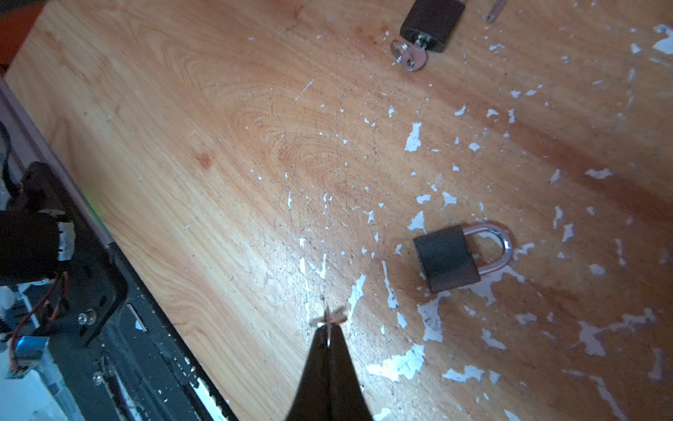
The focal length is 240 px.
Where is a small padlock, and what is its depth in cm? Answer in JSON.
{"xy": [449, 268], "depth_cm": 13.8}
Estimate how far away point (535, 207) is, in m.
0.140
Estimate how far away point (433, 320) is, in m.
0.148
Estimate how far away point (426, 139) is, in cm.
16.1
